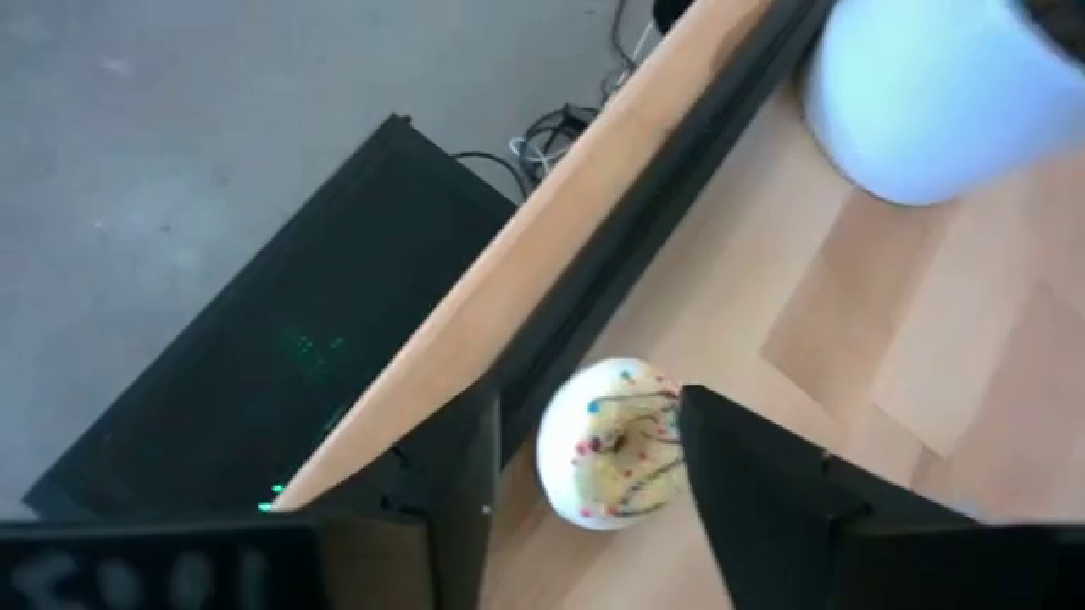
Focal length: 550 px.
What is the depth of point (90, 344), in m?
0.91
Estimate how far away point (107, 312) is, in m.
0.93
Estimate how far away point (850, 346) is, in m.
0.20
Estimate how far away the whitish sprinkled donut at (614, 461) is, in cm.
14.9
